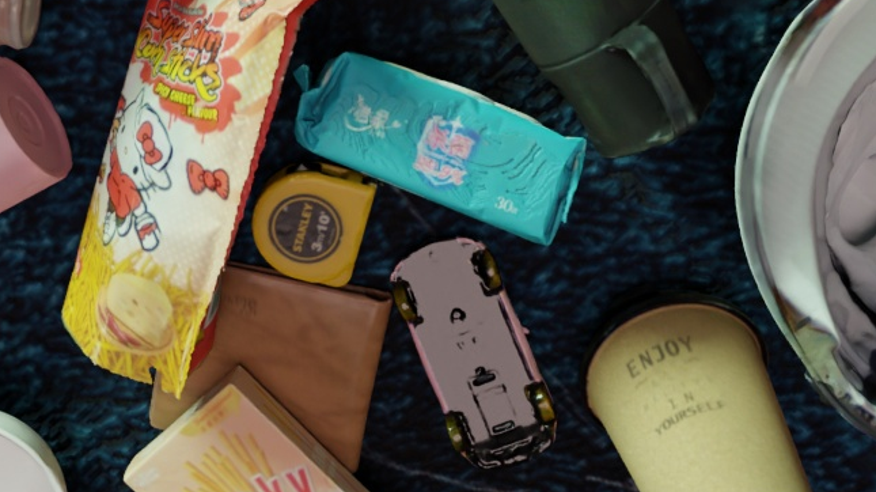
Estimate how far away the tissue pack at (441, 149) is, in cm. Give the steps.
Opposite edges: (295, 77), (575, 190)
True span ≈ 13.4 cm
Apparent span = sqrt((575 - 295)^2 + (190 - 77)^2) = 302 px
Focal length ≈ 1250 px
Depth = focal length * true span / apparent span = 1250 * 13.4 / 302 = 55.5 cm
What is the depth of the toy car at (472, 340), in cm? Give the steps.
Opposite edges: (429, 243), (519, 462)
True span ≈ 11.8 cm
Apparent span = sqrt((519 - 429)^2 + (462 - 243)^2) = 237 px
Depth = focal length * true span / apparent span = 1250 * 11.8 / 237 = 62.2 cm
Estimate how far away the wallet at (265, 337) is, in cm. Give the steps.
Opposite edges: (153, 387), (364, 432)
True span ≈ 11.1 cm
Apparent span = sqrt((364 - 153)^2 + (432 - 387)^2) = 216 px
Depth = focal length * true span / apparent span = 1250 * 11.1 / 216 = 64.2 cm
